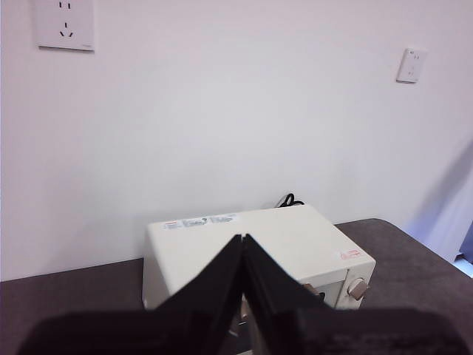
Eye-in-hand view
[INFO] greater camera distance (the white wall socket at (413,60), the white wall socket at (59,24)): white wall socket at (413,60)
